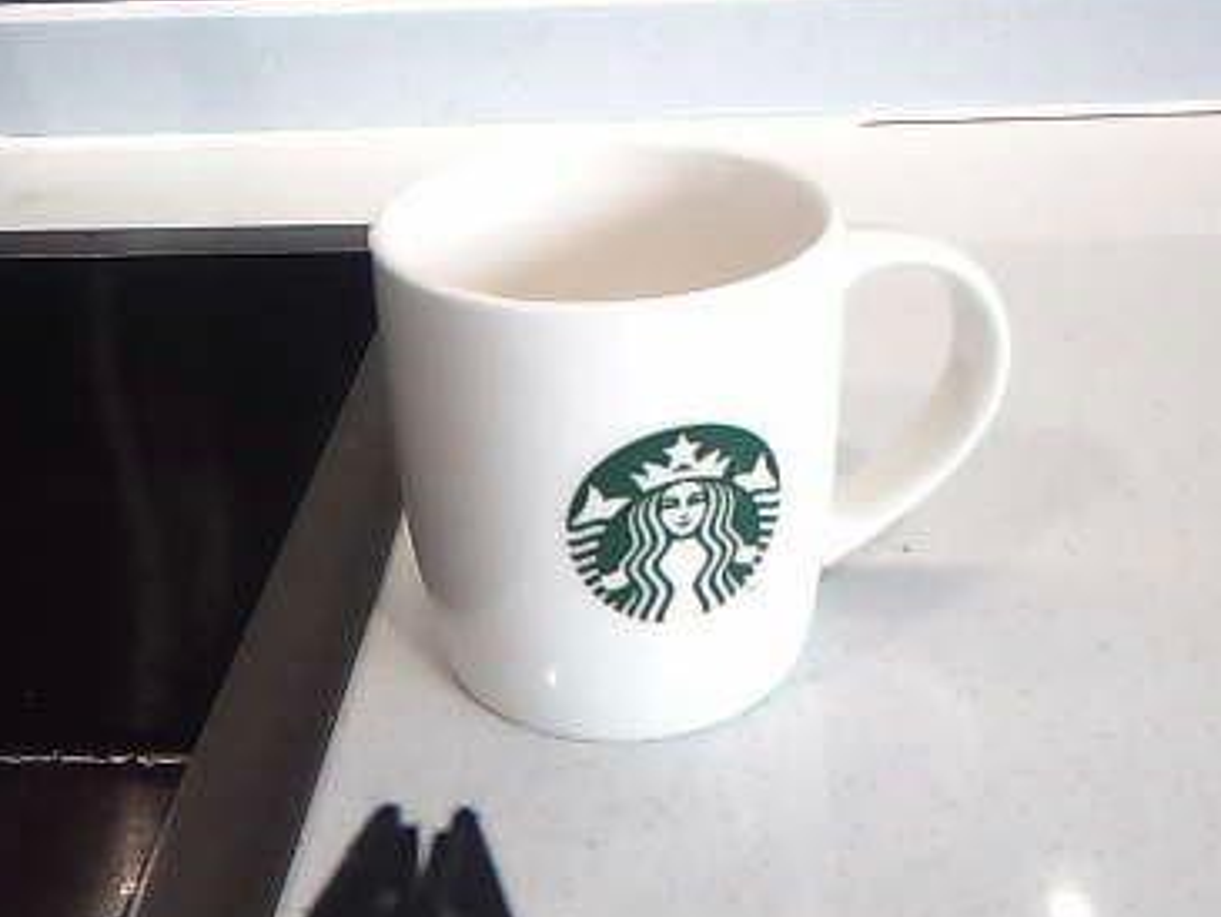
Question: How wide should I open the fingers to get around the mug located at x=643, y=440, in cm?
Answer: Roughly 12 centimetres

